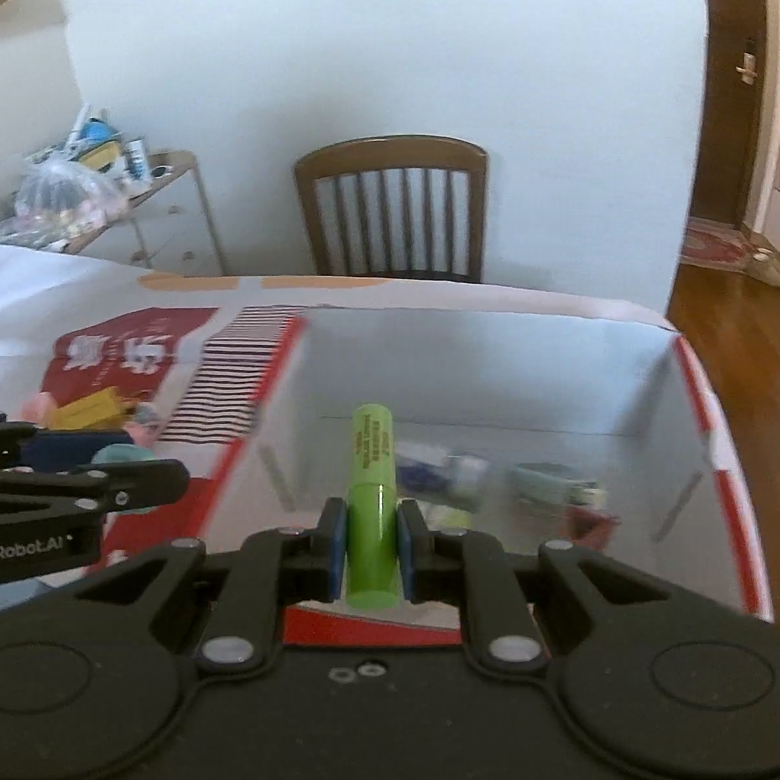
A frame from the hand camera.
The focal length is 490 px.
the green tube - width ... 1.4cm
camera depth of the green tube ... 14.0cm
